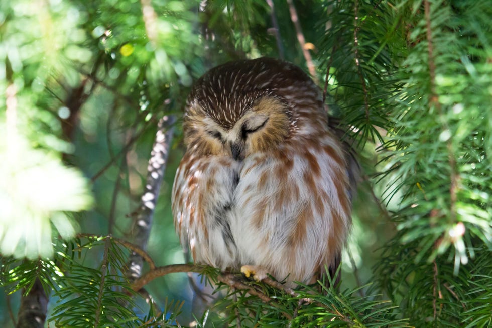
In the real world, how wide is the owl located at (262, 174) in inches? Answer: about 4.7 inches
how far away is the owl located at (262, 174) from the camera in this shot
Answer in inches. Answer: about 18.6 inches
